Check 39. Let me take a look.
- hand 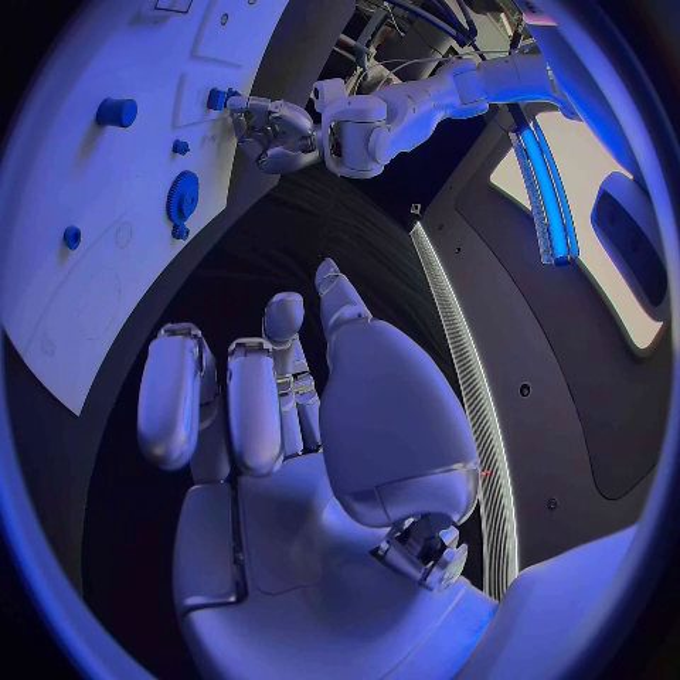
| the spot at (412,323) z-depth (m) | 1.52 |
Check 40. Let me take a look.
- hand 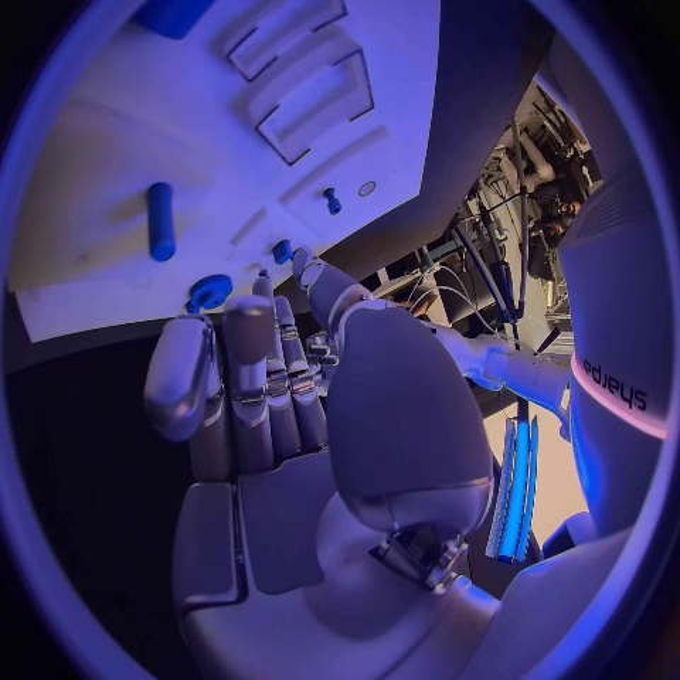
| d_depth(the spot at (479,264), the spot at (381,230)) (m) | 0.17 |
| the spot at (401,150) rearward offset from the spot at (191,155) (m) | 0.08 |
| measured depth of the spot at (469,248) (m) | 0.52 |
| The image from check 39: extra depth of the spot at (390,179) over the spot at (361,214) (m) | 0.40 |
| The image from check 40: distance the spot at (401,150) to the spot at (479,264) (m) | 0.56 |
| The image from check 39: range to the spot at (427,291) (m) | 2.09 |
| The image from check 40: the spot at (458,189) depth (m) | 0.29 |
